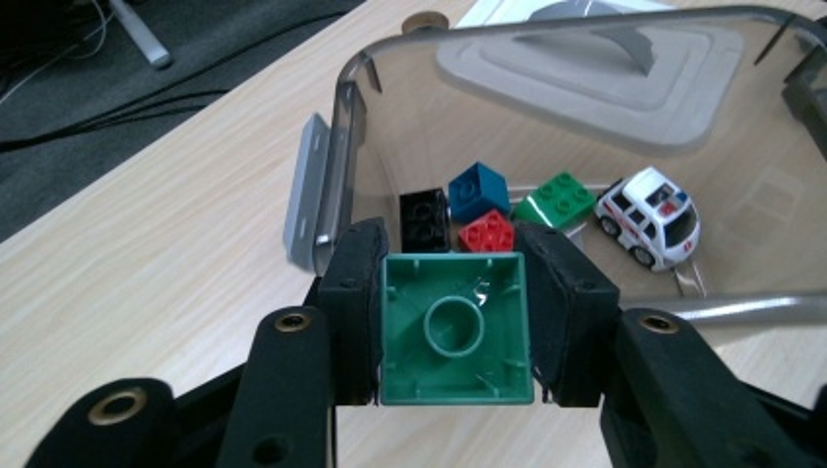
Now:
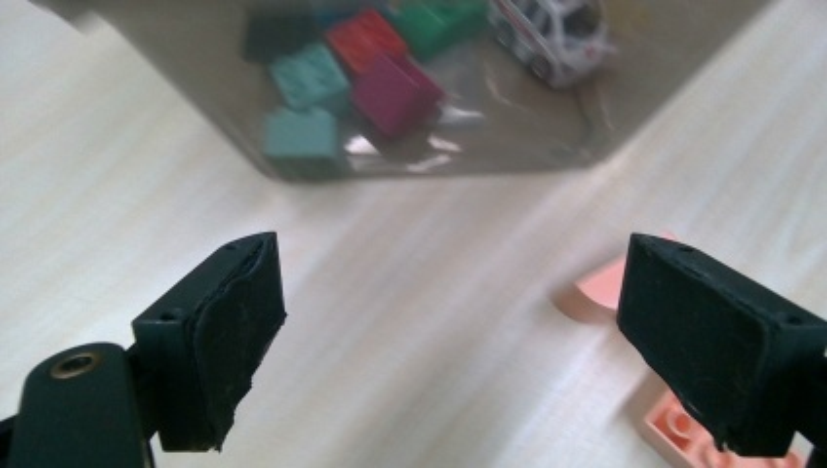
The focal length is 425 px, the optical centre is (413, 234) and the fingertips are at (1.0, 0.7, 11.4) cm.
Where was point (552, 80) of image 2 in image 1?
[654, 267]
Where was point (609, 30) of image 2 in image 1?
[702, 225]
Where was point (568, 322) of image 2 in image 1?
out of view
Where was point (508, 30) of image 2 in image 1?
[613, 224]
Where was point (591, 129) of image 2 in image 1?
[686, 297]
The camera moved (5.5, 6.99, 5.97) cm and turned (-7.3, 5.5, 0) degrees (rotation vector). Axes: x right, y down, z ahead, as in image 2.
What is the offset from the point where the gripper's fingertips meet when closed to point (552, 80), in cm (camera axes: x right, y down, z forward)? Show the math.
Same point in image 1: (654, 267)
Lens distortion: small
With the camera's turn undone = (654, 267) rotated by (7.3, -5.5, 0) degrees = (602, 212)
Shift in y = 212 − 80 = 132 px
Pixels from centre = 212 − 234 = -22 px
Depth = (focal length × move down − pixels from centre × move ahead) ÷ shift = (425 × 6.99 − (-22) × 5.97) ÷ 132 = (2970.75 − (-131.34)) ÷ 132 = 3102.09 ÷ 132 = 23.5 cm
Right of the camera = (x − centre x) × depth ÷ focal length = (552 − 413) × 23.5 ÷ 425 = 7.7 cm
Down from the camera = (y − centre y) × depth ÷ focal length = (80 − 234) × 23.5 ÷ 425 = -8.5 cm
From the fingertips = (right, down, depth) − fingertips = (7.7, -8.5, 23.5) − (1.0, 0.7, 11.4) = (6.7, -9.2, 12.1) cm
Would the fingertips close on that exact spot? no
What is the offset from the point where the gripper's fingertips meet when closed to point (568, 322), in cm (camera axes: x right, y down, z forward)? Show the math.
Same point in image 1: out of view, so can't triangulate
Estimated depth ≈ 19.2 cm
Right of the camera = (x − centre x) × depth ÷ focal length = (568 − 413) × 19.2 ÷ 425 = 7.0 cm
Down from the camera = (y − centre y) × depth ÷ focal length = (322 − 234) × 19.2 ÷ 425 = 4.0 cm
From the fingertips = (right, down, depth) − fingertips = (7.0, 4.0, 19.2) − (1.0, 0.7, 11.4) = (6.0, 3.3, 7.8) cm
Would the fingertips close on that exact spot? no
